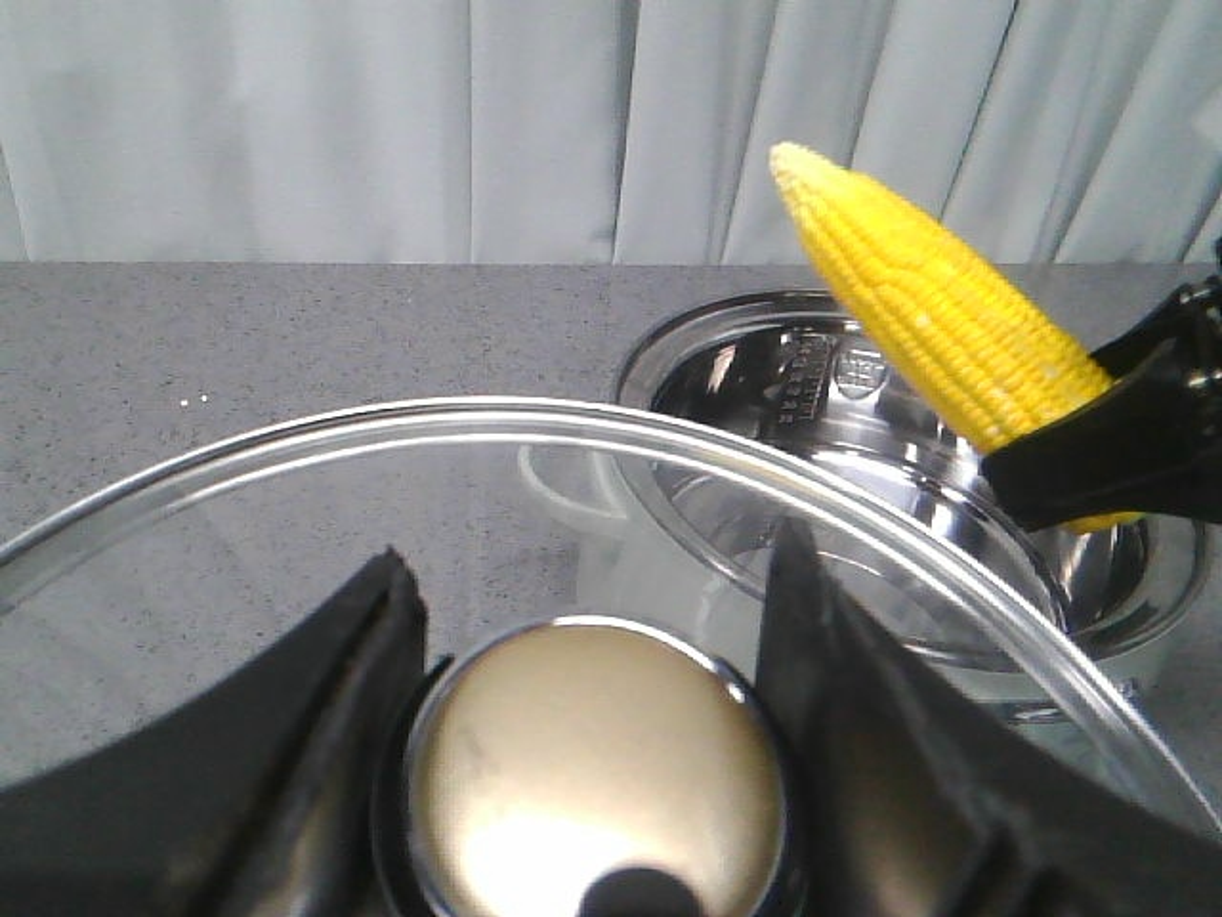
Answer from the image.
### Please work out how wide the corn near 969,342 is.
4.6 centimetres.

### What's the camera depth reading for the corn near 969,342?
32.3 centimetres.

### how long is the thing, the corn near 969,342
14.2 centimetres.

